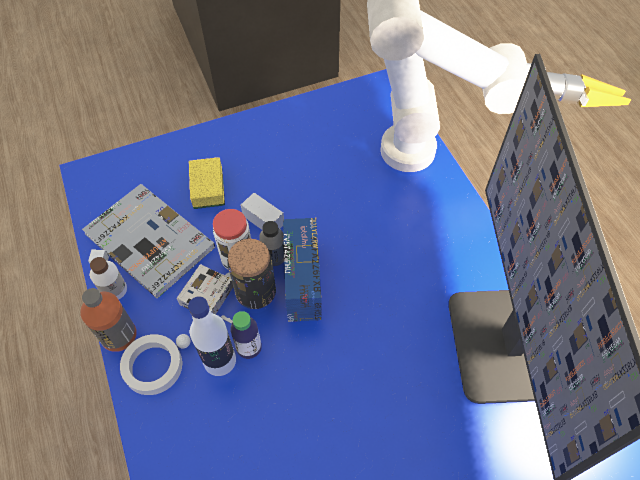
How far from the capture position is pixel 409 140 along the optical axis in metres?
1.288

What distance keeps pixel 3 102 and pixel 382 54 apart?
6.730ft

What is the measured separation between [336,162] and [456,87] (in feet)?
4.551

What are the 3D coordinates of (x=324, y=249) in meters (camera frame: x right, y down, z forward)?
(0.009, 0.020, 1.259)

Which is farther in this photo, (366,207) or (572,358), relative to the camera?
(366,207)

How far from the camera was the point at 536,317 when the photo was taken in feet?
3.093

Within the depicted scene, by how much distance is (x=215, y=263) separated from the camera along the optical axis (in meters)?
1.243

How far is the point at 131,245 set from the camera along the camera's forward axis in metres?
1.246

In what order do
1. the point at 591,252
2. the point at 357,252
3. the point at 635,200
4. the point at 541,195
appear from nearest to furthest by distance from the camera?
the point at 591,252 < the point at 541,195 < the point at 357,252 < the point at 635,200

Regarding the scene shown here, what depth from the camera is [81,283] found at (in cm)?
208.5

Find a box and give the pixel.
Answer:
(261,211)

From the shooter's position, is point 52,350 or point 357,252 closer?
point 357,252

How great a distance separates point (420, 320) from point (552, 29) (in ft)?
6.956

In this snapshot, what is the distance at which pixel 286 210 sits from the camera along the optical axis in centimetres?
131.2

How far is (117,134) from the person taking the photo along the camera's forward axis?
2.445 metres

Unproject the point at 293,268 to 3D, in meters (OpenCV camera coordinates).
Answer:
(-0.049, 0.052, 1.125)

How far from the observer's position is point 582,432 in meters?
0.797

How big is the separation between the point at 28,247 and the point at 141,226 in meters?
1.112
